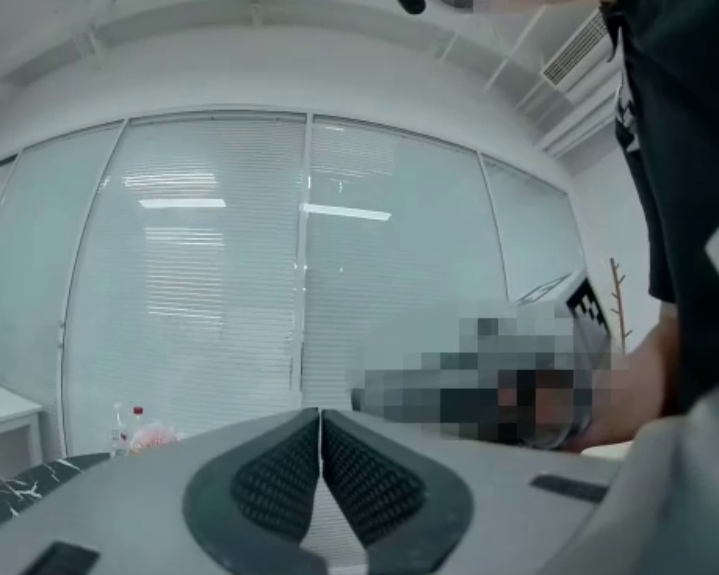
Prompt: Looking at this photo, what's the depth of pixel column 392, row 155? Answer in centimeters. Digits only.
Response: 122.0

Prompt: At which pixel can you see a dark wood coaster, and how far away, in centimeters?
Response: Not in the image

Prompt: Does this frame include the flowers?
Response: Yes

Prompt: Let me know the depth of pixel column 342, row 151. Answer in centimeters. Digits only.
Response: 114.0

